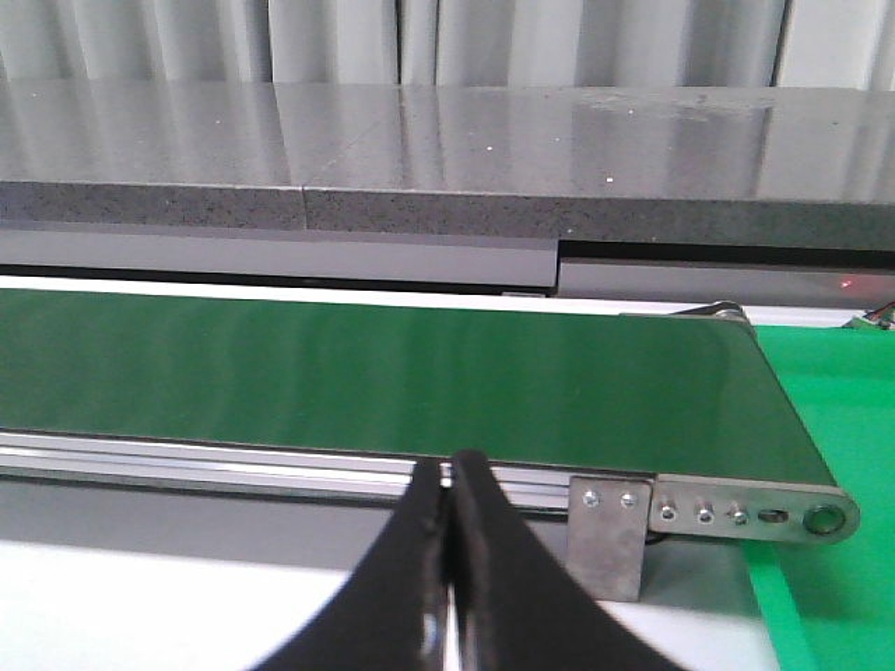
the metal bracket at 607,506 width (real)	3.2cm.
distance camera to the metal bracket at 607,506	29.8cm.
